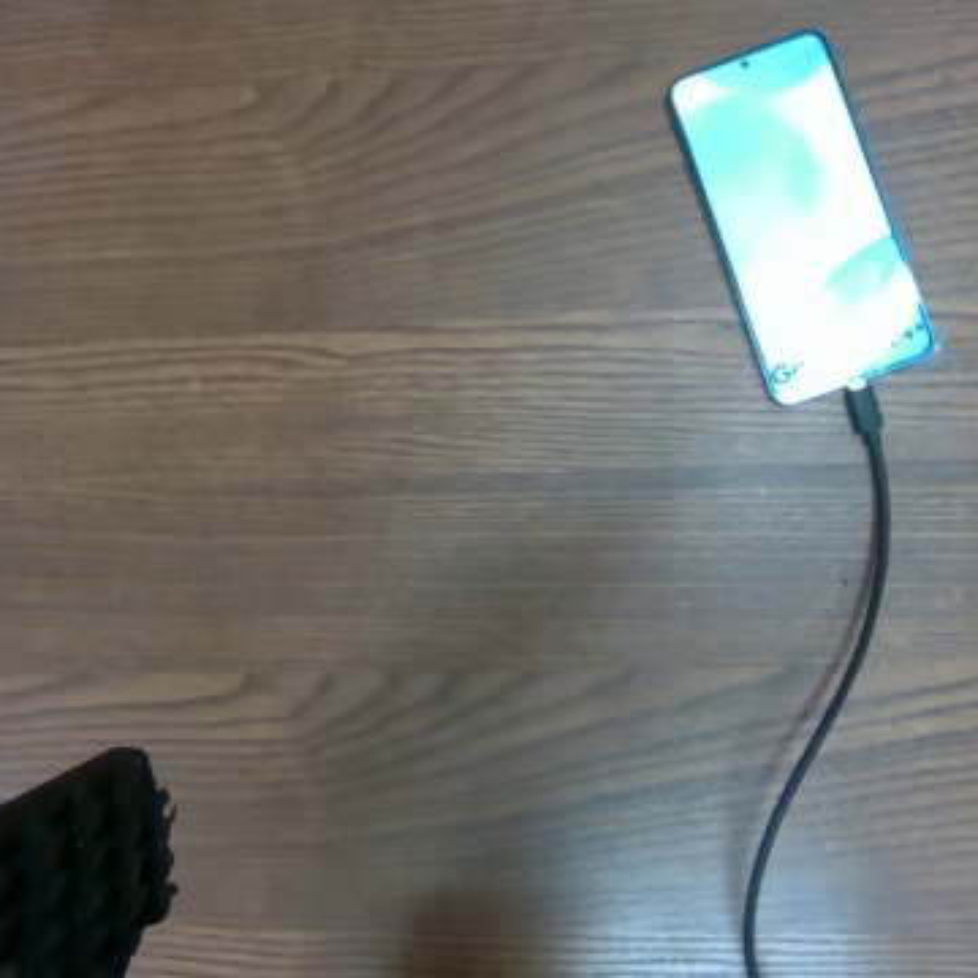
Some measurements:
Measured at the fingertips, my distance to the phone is 34.3 centimetres.
